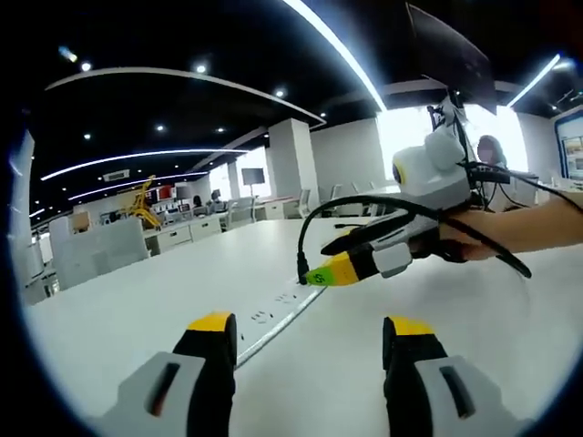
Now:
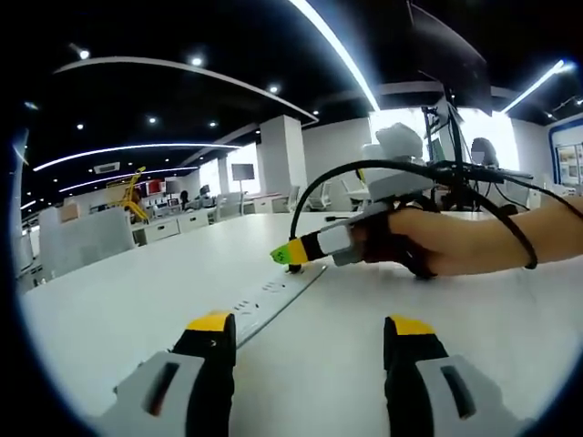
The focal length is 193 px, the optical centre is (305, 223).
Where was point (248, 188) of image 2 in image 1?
[259, 191]
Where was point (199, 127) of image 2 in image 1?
[207, 132]
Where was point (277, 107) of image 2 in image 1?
[284, 111]
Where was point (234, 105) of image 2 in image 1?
[241, 110]
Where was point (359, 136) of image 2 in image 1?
[367, 136]
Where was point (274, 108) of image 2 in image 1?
[281, 112]
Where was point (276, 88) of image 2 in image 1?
[282, 92]
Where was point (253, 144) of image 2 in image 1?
[262, 148]
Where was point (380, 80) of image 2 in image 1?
[385, 80]
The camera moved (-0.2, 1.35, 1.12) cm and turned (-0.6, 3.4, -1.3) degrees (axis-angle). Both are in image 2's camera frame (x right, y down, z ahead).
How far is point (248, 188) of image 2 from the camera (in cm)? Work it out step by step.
Match in image 1: (259, 191)
Lens distortion: small
Corrected for the turn = (259, 191) rotated by (0.6, -3.4, 1.3) degrees = (247, 187)
Disparity in x = 247 - 248 = -1 px, too small to triangulate
Depth by eye ~ 565.4 cm
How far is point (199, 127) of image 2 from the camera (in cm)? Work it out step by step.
Match in image 1: (207, 132)
Lens distortion: too large to triangulate
Depth by eye ~ 360.3 cm
